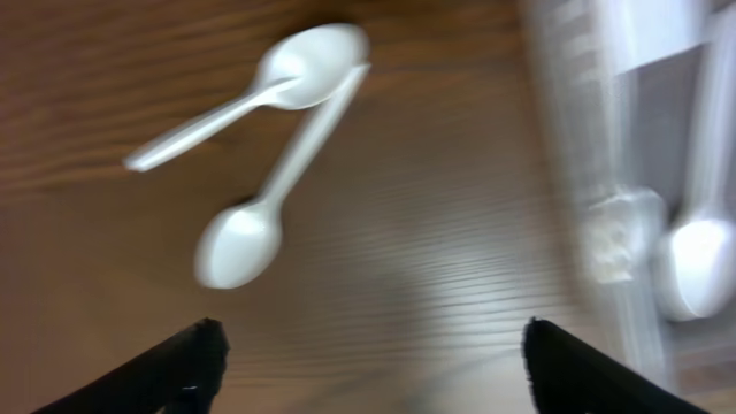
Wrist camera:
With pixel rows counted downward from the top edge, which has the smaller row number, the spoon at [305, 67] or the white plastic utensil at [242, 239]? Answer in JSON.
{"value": "the spoon"}
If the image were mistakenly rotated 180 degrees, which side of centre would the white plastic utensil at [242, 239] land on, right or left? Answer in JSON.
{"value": "right"}
